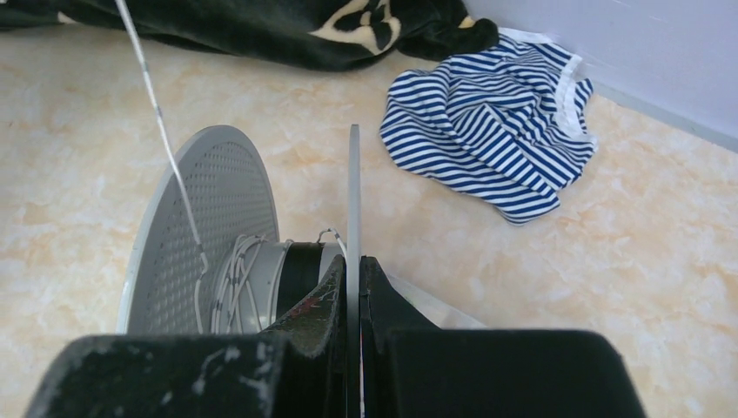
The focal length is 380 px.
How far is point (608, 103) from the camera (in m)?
0.462
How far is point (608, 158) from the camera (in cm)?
43.9
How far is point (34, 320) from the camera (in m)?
0.397
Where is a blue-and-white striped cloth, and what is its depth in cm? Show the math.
Position in the image: (483, 131)
Endpoints: (409, 70), (589, 159)
Size in the image = √((589 − 409)² + (159 − 70)²) = 201 px
Actual size ≈ 22.0 cm
Depth = focal length × actual size / size in the image = 380 × 22.0 / 201 = 41.6 cm
